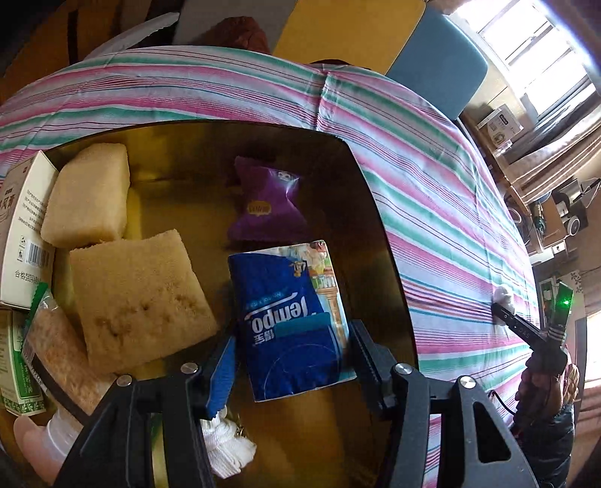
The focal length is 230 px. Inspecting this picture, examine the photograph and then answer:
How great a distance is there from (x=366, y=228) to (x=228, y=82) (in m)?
0.242

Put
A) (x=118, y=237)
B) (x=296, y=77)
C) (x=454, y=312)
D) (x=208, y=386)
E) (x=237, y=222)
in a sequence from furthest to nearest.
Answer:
1. (x=296, y=77)
2. (x=454, y=312)
3. (x=237, y=222)
4. (x=118, y=237)
5. (x=208, y=386)

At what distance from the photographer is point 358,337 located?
0.314 ft

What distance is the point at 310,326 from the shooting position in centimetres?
9.9

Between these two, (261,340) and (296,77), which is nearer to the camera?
(261,340)

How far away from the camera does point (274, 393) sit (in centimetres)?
9.0

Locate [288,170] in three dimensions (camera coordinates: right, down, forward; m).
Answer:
(-0.005, -0.071, 0.170)

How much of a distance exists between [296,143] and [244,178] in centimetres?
4.4

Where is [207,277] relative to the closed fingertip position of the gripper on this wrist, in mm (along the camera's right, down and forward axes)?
(-56, -25, 11)

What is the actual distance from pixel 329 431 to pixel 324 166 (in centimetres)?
19.6

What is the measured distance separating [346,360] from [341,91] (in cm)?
34.3

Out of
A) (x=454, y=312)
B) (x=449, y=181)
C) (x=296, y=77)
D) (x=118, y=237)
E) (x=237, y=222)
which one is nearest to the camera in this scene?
(x=118, y=237)

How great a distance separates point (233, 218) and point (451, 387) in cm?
16.2

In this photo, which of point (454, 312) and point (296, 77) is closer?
point (454, 312)

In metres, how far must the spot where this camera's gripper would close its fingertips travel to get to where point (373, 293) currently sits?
0.052

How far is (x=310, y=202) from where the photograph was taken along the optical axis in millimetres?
181

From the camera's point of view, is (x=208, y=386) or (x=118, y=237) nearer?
(x=208, y=386)

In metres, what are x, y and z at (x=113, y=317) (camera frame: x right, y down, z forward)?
(-0.082, 0.025, 0.078)

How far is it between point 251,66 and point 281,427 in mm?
397

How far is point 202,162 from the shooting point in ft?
0.479

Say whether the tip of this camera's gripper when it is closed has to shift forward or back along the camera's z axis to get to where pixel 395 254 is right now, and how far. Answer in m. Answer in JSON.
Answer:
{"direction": "forward", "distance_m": 0.073}

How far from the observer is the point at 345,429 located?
0.134m

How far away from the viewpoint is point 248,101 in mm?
205

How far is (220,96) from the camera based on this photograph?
19.6cm

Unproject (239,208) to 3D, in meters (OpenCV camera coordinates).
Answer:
(-0.041, -0.040, 0.164)

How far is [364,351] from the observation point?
3.40 inches

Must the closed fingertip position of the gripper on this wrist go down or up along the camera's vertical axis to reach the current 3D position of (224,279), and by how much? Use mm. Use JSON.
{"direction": "up", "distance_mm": 24}
